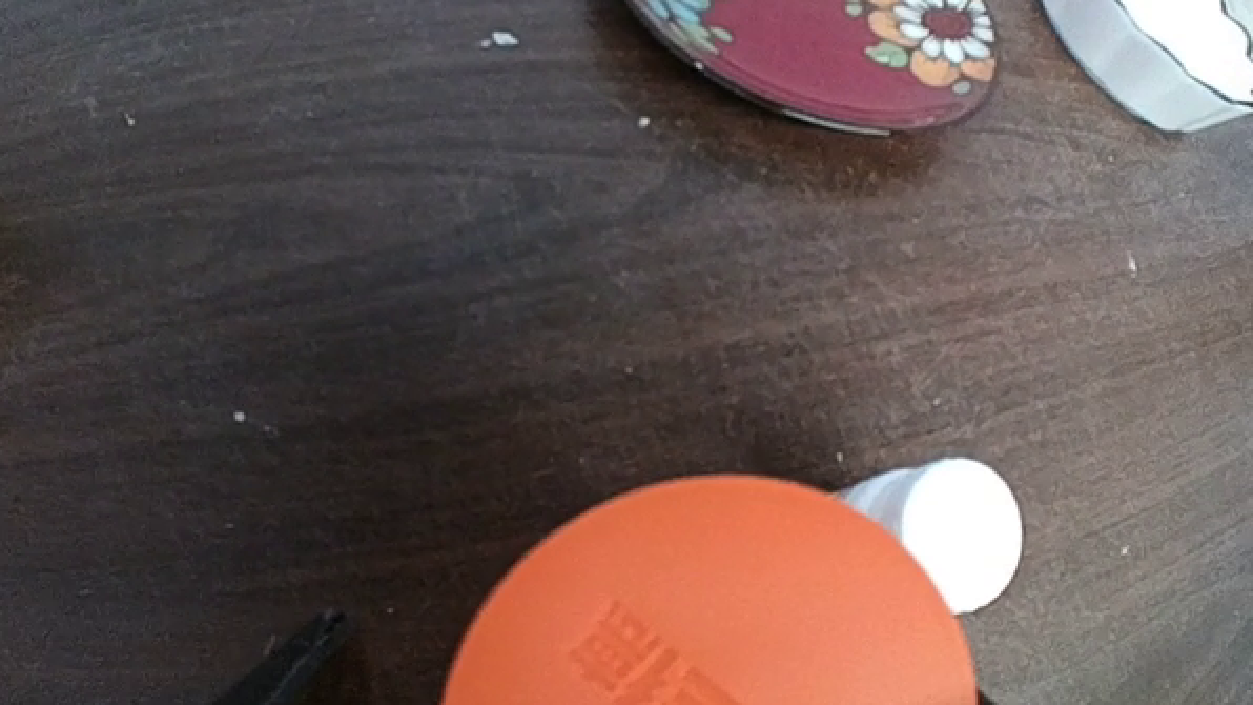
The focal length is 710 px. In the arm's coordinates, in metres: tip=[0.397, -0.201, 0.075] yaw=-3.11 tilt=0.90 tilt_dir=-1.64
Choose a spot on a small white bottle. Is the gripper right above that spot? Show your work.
Small white bottle: pixel (951, 510)
Where the gripper would land: (607, 658)
Gap right in the picture ≈ 0.064 m
Gap up in the picture ≈ 0.022 m
Picture right, in the arm's axes = (cos(yaw), sin(yaw)) = (cos(-3.11), sin(-3.11)) = (-1.000, -0.032)
Picture up, in the arm's axes = (-sin(yaw), cos(yaw)) = (0.032, -1.000)
Move = gap right × picture right + gap up × picture up = 0.064 × (-1.000, -0.032) + 0.022 × (0.032, -1.000) = (-0.063, -0.024) m
Target = tip + move = (0.397, -0.201) + (-0.063, -0.024) = (0.334, -0.225) m
Length of the move = √((-0.063)² + (-0.024)²) = 0.067 m
Lined up (within 0.02 m)? 0.067 ≥ 0.02, so no
